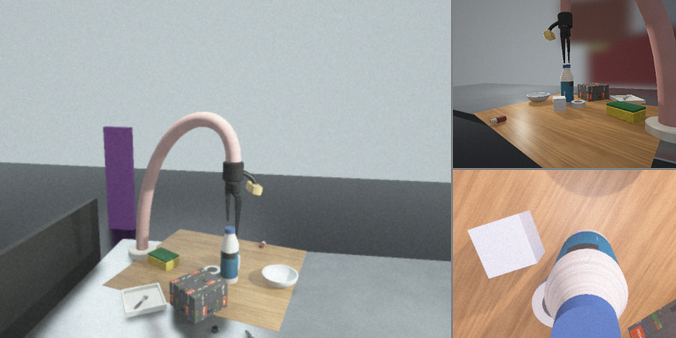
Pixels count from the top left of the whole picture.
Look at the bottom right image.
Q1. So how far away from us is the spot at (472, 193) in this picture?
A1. Roughly 26.0 centimeters.

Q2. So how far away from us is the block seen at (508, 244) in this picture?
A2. Roughly 22.4 centimeters.

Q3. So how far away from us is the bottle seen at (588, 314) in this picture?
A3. Roughly 10.8 centimeters.

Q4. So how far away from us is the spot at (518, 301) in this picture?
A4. Roughly 28.2 centimeters.

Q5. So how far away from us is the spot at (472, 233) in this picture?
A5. Roughly 22.4 centimeters.

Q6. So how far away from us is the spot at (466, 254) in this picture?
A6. Roughly 27.5 centimeters.

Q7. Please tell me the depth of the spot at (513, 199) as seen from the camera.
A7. Approximately 25.8 centimeters.

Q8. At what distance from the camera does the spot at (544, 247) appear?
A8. I'd say 26.6 centimeters.

